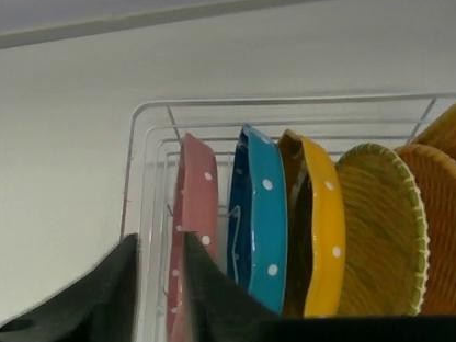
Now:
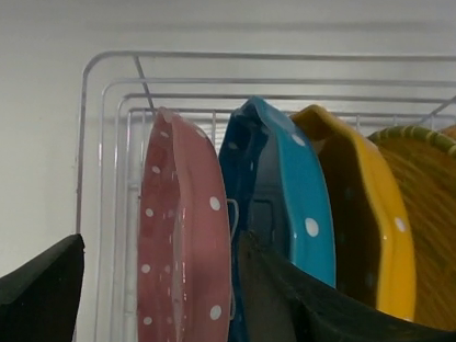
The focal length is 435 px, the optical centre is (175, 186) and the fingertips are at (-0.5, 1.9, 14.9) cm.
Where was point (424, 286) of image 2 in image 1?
[373, 249]
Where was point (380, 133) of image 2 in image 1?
[345, 153]
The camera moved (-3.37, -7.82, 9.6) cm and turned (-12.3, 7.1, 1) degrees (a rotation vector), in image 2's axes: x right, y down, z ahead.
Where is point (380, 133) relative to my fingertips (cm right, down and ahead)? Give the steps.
In image 1: (345, 153)
Lens distortion: small
With the camera's turn undone = (345, 153) rotated by (12.3, -7.1, -1) degrees = (289, 57)
Parallax in x = 289 − 380 = -91 px
Pixels from centre = 289 − 175 = 114 px
Depth = (focal length × move right − pixels from centre × move ahead) ÷ parallax = (435 × (-3.37) − 114 × 9.6) ÷ (-91) = (-1465.95 − 1094.4) ÷ (-91) = -2560.35 ÷ (-91) = 28.1 cm
Right of the camera ≈ 13.4 cm
Down from the camera ≈ -3.5 cm
From the fingertips = (right, down, depth) − fingertips = (13.4, -3.5, 28.1) − (-0.5, 1.9, 14.9) = (13.9, -5.4, 13.2) cm
Between the fingers? no
